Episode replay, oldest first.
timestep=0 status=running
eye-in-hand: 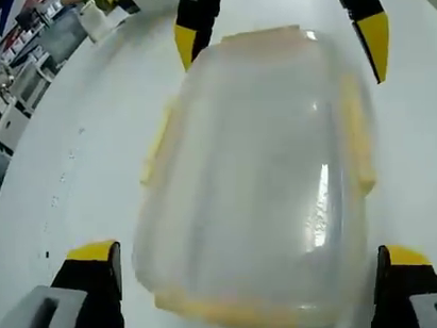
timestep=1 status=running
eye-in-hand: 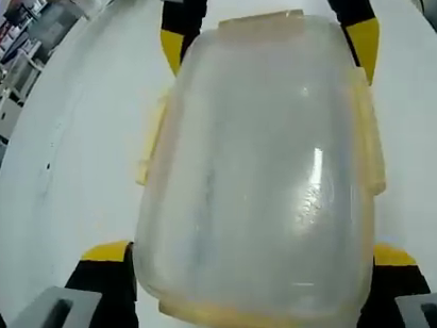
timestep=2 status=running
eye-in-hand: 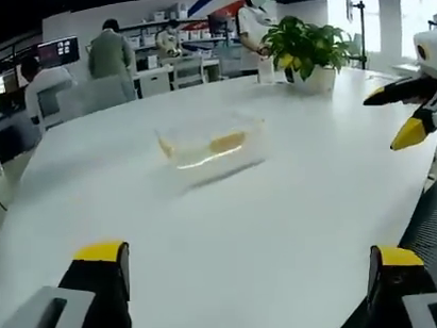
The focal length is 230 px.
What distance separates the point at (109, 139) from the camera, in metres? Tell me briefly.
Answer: About 0.627 m from the camera.
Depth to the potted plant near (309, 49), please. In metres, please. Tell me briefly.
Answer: It's roughly 0.709 m from the lens.
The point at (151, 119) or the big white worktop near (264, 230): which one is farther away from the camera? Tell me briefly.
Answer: the point at (151, 119)
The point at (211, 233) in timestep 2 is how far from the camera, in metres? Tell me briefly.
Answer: The point at (211, 233) in timestep 2 sits about 0.275 m away.
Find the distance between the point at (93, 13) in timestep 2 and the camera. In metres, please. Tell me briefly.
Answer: I'd estimate 4.059 m.
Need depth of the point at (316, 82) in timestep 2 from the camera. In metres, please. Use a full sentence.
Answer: The camera is 0.777 m from the point at (316, 82) in timestep 2.
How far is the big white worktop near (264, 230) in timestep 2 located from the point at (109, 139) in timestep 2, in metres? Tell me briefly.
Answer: Around 0.554 m, point to point.
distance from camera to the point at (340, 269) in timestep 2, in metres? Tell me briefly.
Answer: That's 0.192 m.
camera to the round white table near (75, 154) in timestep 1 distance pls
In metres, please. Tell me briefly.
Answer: Around 0.289 m.
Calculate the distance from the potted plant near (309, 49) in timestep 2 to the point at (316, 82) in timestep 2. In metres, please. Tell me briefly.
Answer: Somewhere around 0.136 m.
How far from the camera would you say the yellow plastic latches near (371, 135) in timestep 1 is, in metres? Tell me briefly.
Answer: About 0.080 m.
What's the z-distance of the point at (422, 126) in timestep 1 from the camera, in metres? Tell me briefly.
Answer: Looks like 0.122 m.
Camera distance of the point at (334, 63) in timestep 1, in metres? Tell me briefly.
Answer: 0.097 m or so.
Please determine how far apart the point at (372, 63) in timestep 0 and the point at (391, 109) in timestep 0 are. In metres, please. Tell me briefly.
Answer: About 0.072 m, straight-line.
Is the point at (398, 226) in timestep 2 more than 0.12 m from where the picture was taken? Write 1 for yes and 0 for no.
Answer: 1
